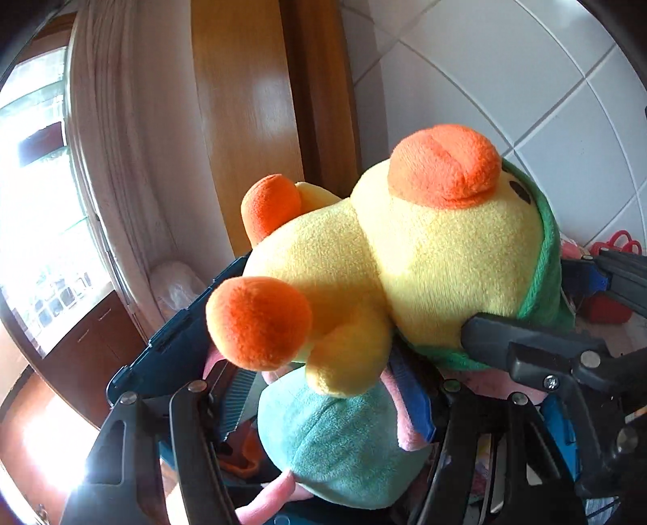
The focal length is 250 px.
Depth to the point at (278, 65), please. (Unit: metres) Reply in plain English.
The depth of the point at (278, 65) is 0.423 m.

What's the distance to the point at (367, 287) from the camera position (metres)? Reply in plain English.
From the lens, the point at (367, 287) is about 0.092 m away.

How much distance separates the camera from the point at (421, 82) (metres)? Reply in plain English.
Relative to the camera, the point at (421, 82) sits at a depth of 0.462 m.

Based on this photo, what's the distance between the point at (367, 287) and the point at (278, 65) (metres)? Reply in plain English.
Taking depth into account, the point at (367, 287) and the point at (278, 65) are 0.610 m apart.

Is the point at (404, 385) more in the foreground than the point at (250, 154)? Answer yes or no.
yes

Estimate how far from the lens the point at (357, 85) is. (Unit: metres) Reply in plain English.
The camera's distance to the point at (357, 85) comes out to 0.523 m.

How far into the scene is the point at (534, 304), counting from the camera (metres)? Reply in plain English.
The scene depth at the point at (534, 304) is 0.072 m.

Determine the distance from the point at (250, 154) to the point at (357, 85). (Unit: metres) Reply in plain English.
The estimated distance from the point at (357, 85) to the point at (250, 154) is 0.350 m.

